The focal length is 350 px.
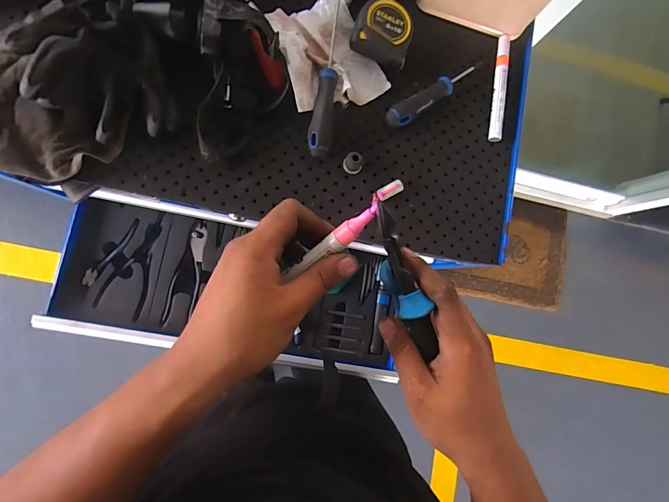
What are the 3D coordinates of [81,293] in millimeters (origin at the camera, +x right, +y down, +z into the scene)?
(-419, 69, 589)

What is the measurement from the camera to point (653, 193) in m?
1.324

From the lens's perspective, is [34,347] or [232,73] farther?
[34,347]

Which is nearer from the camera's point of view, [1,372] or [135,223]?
[135,223]

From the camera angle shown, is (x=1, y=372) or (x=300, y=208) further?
(x=1, y=372)

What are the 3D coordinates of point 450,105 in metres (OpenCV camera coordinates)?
(0.152, -0.190, 0.457)

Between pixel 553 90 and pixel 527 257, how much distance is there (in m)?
0.757

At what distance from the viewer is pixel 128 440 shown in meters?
0.215

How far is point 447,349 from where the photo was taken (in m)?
0.261

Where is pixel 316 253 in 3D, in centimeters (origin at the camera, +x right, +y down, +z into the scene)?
(-1.3, 0.1, 26.0)

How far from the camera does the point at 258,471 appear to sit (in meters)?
0.280

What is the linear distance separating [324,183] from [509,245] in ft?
4.177

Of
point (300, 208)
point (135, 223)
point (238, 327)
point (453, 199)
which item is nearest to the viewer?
point (238, 327)

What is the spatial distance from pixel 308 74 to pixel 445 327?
0.316 metres

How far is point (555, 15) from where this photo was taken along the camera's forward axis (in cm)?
60.1

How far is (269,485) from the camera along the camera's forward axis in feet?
0.883

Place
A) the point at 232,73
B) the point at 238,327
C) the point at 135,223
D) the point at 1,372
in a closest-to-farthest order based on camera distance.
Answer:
the point at 238,327, the point at 232,73, the point at 135,223, the point at 1,372

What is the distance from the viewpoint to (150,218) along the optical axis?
614 millimetres

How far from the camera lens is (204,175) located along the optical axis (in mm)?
405

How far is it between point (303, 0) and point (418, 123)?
0.214 m

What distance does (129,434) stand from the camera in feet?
0.706

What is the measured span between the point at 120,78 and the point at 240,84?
0.121 meters

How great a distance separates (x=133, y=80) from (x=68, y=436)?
326mm
